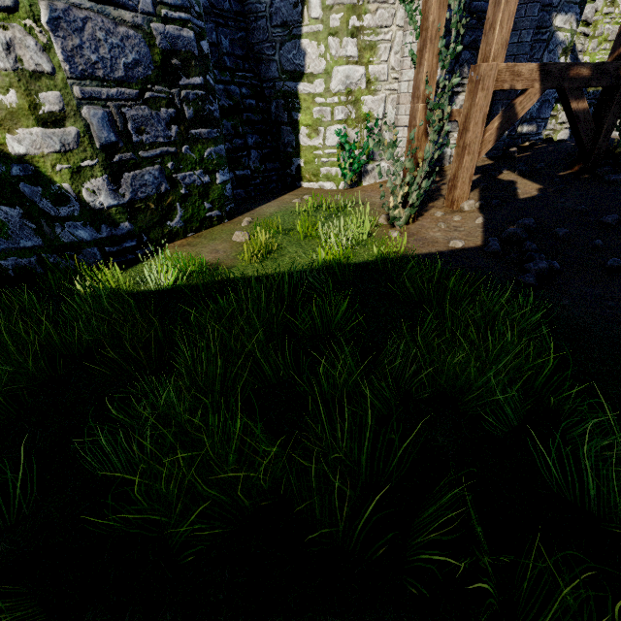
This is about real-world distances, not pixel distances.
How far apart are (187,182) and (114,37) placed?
2120 mm

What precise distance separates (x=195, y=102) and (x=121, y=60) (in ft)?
4.25

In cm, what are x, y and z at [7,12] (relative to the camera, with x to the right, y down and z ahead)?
(-344, -339, 352)

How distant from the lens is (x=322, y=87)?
26.7 ft

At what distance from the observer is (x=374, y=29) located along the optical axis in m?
7.55

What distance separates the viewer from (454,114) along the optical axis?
8812 mm

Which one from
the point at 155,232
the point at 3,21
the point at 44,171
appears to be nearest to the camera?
the point at 3,21

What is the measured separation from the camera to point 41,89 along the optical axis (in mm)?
3922

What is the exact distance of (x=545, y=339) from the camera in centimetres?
316

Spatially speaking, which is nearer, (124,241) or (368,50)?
(124,241)

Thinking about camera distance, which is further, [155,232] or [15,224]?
[155,232]

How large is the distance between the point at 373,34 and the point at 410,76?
4.38ft

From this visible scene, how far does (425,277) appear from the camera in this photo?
4.00 m

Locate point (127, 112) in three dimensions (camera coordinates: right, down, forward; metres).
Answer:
(-2.77, -3.01, 4.70)

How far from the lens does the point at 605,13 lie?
11.0 m

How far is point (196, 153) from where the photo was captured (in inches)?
231

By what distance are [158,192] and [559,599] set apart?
21.1ft

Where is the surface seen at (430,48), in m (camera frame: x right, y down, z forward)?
(1.90, -4.16, 4.92)

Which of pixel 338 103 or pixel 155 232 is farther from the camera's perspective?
pixel 338 103

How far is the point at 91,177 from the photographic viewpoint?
4574mm

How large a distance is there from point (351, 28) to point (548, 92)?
641cm

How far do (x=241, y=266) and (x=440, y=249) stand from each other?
329cm

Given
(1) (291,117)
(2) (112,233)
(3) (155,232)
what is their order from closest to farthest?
(2) (112,233) < (3) (155,232) < (1) (291,117)
